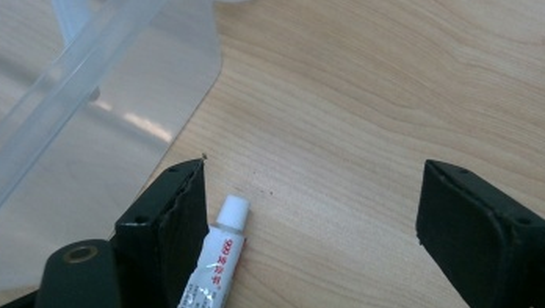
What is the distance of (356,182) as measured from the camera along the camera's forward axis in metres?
0.198

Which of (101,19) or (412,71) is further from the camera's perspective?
(412,71)

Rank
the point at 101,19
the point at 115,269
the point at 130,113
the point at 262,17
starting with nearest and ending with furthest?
the point at 115,269 → the point at 101,19 → the point at 130,113 → the point at 262,17

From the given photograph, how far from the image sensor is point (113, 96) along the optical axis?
0.213 metres

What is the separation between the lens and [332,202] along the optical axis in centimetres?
19.4

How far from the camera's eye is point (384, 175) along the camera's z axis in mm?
199

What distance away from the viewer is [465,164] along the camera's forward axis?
20.1 centimetres

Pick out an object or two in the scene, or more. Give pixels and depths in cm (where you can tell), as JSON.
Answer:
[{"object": "white tube", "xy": [210, 285], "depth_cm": 16.4}, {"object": "clear box", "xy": [85, 103]}]

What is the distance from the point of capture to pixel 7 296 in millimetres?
175

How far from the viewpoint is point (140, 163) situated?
0.654ft

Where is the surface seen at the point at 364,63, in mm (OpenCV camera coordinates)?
(61, -60, 224)

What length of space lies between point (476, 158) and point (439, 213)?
0.458 ft

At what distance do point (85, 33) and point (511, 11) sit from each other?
27.2 cm

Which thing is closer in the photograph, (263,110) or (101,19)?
(101,19)

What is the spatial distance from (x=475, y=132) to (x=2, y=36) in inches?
12.12

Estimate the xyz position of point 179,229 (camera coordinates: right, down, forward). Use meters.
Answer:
(-0.022, 0.018, 0.080)

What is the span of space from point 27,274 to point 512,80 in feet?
1.020

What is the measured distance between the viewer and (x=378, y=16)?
0.775ft
